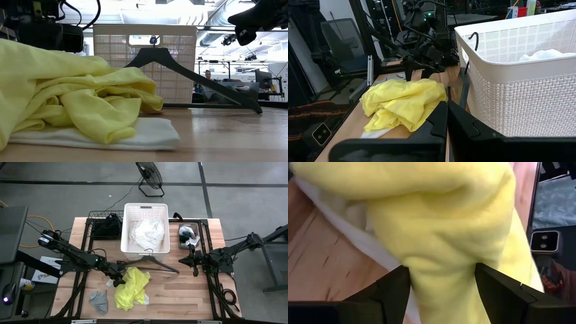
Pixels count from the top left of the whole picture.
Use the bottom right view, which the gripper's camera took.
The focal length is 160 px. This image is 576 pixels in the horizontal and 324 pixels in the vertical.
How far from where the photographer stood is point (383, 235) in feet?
0.33

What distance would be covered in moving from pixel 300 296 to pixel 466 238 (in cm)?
12.9

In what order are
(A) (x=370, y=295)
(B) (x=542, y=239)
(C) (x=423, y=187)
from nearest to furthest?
(A) (x=370, y=295) → (C) (x=423, y=187) → (B) (x=542, y=239)

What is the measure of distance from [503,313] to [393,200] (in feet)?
0.28

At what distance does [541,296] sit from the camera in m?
0.06

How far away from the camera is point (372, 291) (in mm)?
63

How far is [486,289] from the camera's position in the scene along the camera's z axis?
8.8 cm

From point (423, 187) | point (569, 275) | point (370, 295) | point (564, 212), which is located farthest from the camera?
point (564, 212)

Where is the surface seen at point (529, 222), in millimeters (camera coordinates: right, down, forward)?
(203, -42, 324)

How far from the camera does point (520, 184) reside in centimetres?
30.9

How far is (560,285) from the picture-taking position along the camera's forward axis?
0.48m

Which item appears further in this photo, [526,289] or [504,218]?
[504,218]

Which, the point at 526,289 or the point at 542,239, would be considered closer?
the point at 526,289

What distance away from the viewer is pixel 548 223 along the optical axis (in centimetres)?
172.1

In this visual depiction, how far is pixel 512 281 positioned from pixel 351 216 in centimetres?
12.1

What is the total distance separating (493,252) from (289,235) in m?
0.15

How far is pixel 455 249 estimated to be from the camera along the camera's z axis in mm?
97

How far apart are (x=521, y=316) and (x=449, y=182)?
0.228 ft

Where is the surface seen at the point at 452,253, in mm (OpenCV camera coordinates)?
(12, 7, 97)

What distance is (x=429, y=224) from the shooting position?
0.09 m

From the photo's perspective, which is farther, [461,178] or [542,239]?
[542,239]

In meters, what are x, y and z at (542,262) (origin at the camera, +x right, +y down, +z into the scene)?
(0.201, 0.036, 0.284)

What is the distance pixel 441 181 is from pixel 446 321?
0.327ft
